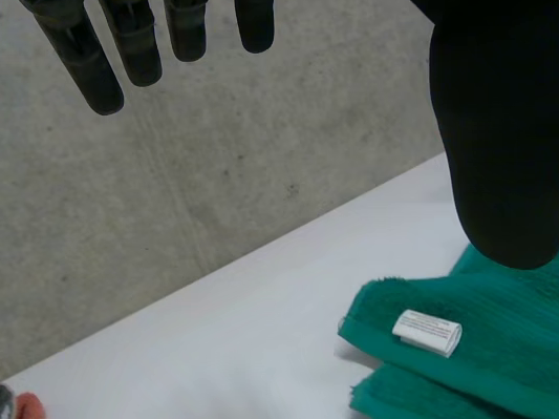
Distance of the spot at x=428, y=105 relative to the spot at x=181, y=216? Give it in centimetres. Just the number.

61.3

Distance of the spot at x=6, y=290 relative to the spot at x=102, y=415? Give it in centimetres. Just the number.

30.9

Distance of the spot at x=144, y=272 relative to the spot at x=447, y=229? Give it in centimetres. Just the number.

47.0

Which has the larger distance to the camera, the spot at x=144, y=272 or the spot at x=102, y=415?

spot at x=144, y=272

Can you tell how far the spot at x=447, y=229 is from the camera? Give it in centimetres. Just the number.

52.7

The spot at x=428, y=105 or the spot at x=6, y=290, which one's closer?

spot at x=6, y=290

